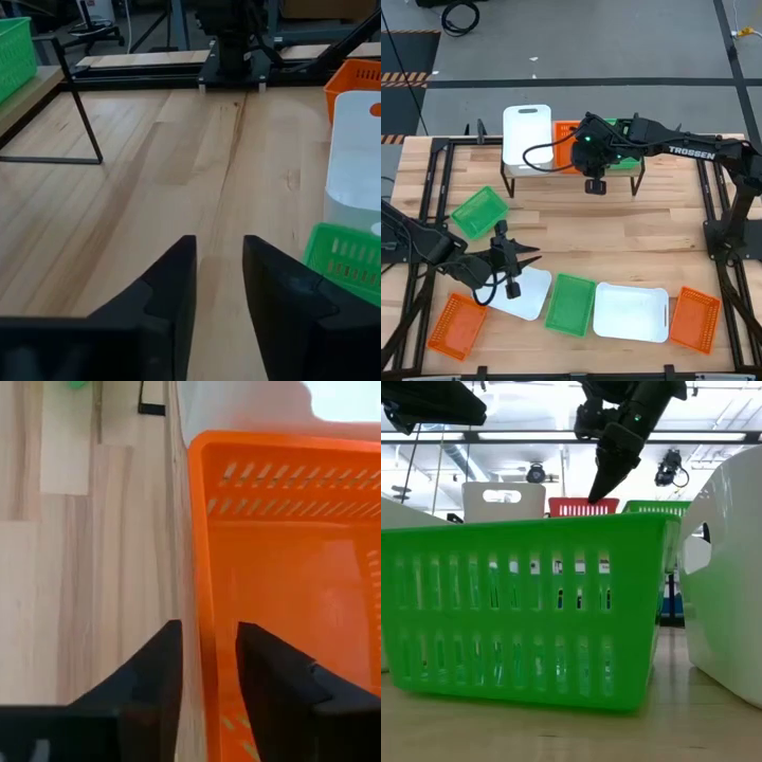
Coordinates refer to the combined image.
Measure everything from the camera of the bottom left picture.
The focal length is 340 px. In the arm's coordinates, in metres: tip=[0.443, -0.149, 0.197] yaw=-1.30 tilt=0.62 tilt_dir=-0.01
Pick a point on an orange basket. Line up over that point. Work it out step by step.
Orange basket: at (330, 571)
Going straight down, the gripper lands at: (149, 645)
Offset right in the picture ≈ 0.088 m
Offset up in the picture ≈ 0.040 m
Picture right, in the arm's axes = (cos(yaw), sin(yaw)) = (cos(-1.30), sin(-1.30)) = (0.267, -0.964)
Picture up, in the arm's axes = (-sin(yaw), cos(yaw)) = (0.964, 0.267)
Move = offset right · picture right + offset up · picture up = 0.088 · (0.267, -0.964) + 0.040 · (0.964, 0.267) = (0.062, -0.074) m
New position = tip + move = (0.443, -0.149) + (0.062, -0.074) = (0.505, -0.223) m
Length of the move = √(0.062² + (-0.074)²) = 0.097 m
Already lined up (within 0.02 m)? 0.097 ≥ 0.02, so no
